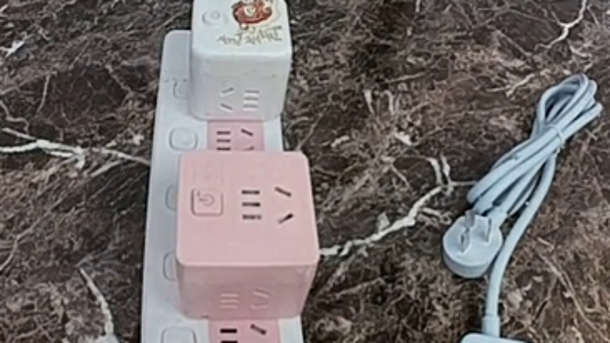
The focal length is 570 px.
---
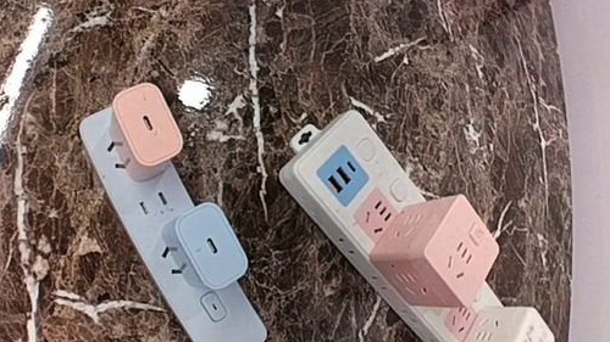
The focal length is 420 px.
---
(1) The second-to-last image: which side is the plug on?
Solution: Right.
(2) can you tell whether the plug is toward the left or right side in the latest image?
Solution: Left.
